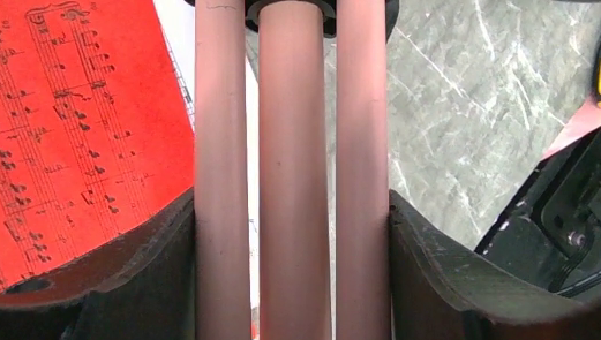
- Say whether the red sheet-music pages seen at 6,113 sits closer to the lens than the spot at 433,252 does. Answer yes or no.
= No
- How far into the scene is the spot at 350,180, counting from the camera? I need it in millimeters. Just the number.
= 121
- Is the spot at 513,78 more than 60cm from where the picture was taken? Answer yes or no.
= No
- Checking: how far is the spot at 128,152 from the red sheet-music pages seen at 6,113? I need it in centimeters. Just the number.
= 5.4
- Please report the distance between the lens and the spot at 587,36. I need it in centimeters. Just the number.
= 33.1
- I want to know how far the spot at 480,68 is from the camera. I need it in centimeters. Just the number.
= 30.5
